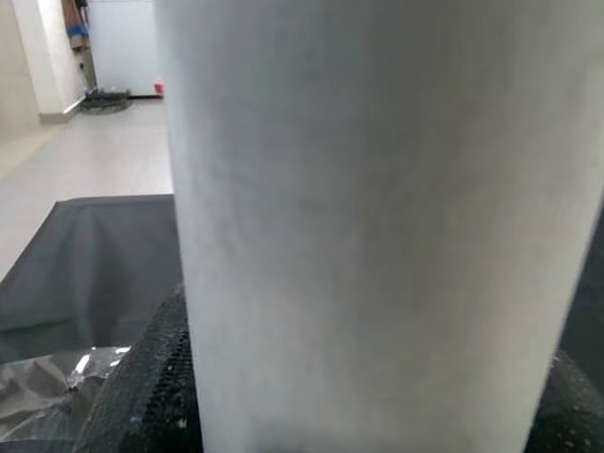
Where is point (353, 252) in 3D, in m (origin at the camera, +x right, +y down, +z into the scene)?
(0.005, 0.003, 0.049)

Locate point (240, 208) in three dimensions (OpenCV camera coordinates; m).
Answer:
(-0.006, -0.002, 0.051)

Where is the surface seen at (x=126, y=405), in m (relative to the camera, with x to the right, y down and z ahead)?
(-0.022, 0.023, 0.060)

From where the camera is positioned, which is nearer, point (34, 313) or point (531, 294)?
point (531, 294)

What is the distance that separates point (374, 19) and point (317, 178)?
1.5 cm

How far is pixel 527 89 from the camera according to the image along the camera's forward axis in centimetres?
4.3

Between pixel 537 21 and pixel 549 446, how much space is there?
0.052 metres

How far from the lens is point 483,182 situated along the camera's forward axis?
46 millimetres

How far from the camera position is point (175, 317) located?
0.234ft

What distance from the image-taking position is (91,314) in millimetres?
308

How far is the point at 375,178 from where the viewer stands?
0.046 metres

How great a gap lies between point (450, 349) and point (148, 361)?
0.128 ft

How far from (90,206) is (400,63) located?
0.460 meters

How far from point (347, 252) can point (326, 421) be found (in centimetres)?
2.2

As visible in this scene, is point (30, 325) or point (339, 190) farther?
point (30, 325)

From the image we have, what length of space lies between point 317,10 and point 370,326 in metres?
0.032

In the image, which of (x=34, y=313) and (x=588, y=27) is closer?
(x=588, y=27)

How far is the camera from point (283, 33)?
42 millimetres

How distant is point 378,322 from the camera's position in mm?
52

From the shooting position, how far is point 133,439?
0.057 meters

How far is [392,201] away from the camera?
0.047 meters
